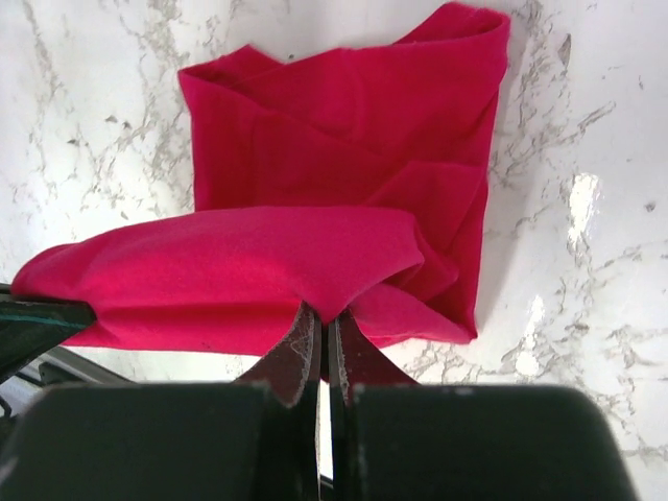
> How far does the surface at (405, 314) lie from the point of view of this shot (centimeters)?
19.1 cm.
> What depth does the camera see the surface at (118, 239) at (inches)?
8.0 in.
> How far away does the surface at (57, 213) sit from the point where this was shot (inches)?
17.7 in.
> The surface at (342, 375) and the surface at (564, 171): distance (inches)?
8.2 in.
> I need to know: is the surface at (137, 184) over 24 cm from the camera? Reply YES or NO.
YES.
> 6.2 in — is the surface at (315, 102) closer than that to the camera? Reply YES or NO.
NO.
